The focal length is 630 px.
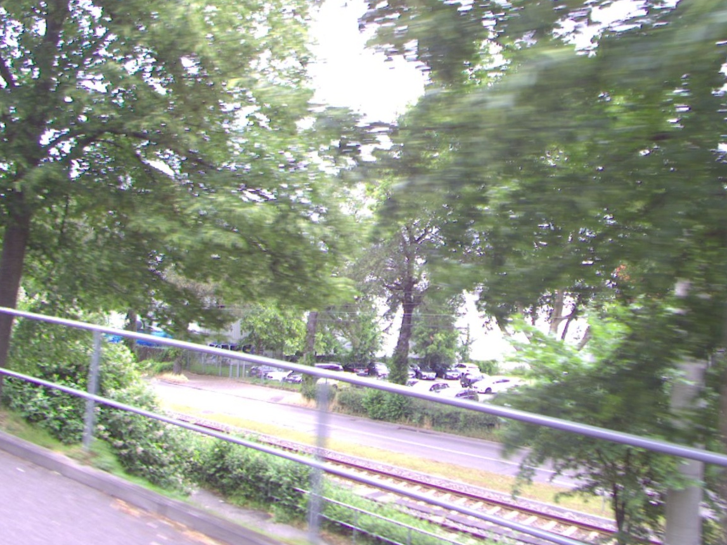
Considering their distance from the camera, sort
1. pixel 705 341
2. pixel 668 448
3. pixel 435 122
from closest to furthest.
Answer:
pixel 435 122, pixel 705 341, pixel 668 448

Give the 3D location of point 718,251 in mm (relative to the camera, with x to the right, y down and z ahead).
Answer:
(2118, -119, 3608)

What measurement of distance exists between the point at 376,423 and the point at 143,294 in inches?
1156

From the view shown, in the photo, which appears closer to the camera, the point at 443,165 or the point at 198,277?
the point at 443,165

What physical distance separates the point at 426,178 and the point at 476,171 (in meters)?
0.91

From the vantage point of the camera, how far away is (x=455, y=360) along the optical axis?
230 feet

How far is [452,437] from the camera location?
32397 millimetres

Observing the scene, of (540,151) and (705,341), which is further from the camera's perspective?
(705,341)

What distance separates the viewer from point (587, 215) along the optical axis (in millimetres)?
2983

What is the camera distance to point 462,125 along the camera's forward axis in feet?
8.92

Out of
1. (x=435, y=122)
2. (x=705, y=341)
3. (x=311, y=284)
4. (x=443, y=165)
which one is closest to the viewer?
(x=435, y=122)

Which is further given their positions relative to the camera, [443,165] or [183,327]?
[183,327]

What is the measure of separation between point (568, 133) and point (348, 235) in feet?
16.2

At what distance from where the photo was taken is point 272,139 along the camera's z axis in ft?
21.7

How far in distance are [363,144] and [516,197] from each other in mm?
980

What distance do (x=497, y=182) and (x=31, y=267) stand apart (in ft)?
27.5

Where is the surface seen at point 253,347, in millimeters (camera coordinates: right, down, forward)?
(-11383, 7541, 65674)

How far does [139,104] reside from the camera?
5.84 m

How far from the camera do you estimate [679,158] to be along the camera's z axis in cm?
316

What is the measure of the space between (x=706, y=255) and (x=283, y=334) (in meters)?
64.5

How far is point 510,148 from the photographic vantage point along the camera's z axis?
2.35 metres

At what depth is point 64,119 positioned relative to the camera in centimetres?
610

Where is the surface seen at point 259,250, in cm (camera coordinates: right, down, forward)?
(-119, -24, 731)
